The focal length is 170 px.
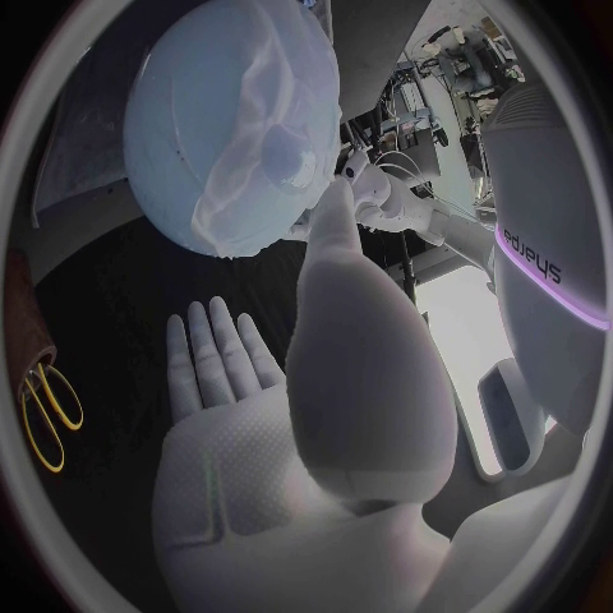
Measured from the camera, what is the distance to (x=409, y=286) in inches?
24.56

